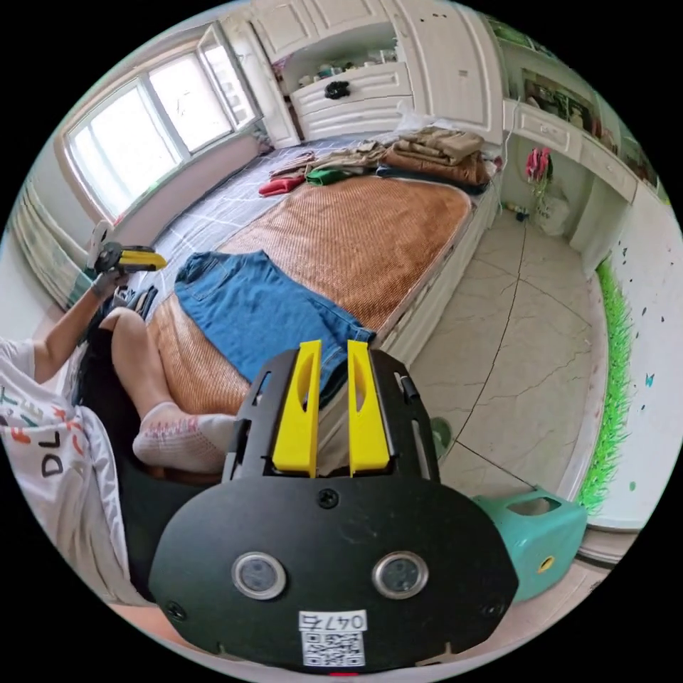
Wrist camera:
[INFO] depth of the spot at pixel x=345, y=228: 18 inches
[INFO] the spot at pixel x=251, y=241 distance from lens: 22 inches
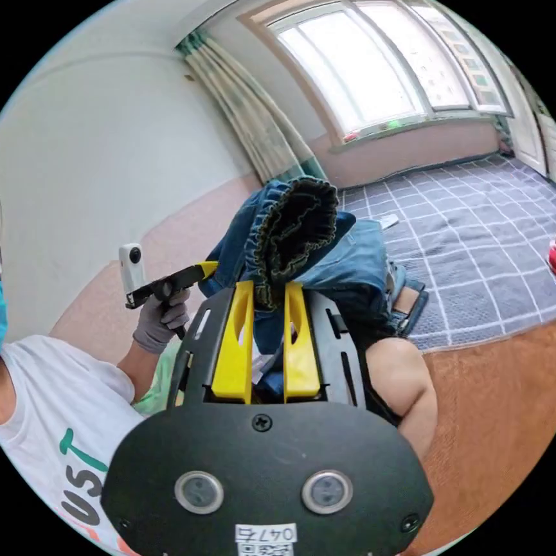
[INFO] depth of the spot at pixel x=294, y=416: 2 inches
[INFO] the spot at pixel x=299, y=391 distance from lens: 2 inches
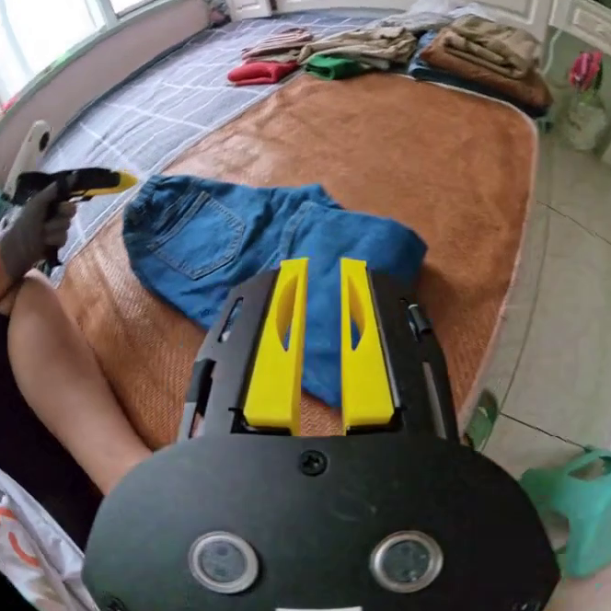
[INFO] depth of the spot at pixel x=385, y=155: 15 inches
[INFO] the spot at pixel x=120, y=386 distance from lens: 12 inches
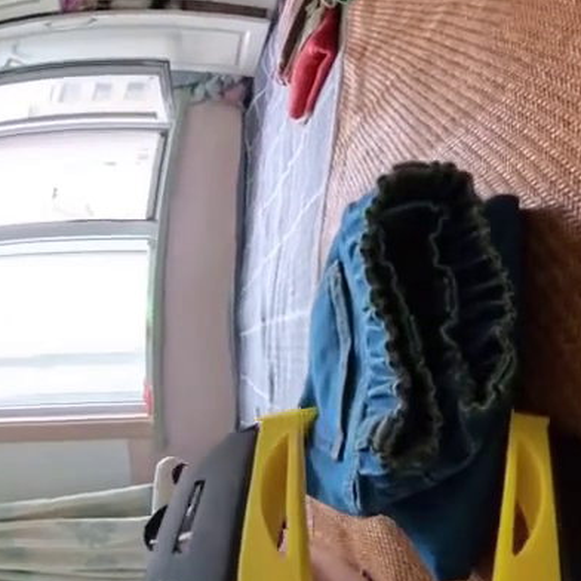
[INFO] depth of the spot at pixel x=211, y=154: 91 inches
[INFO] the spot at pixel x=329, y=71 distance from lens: 30 inches
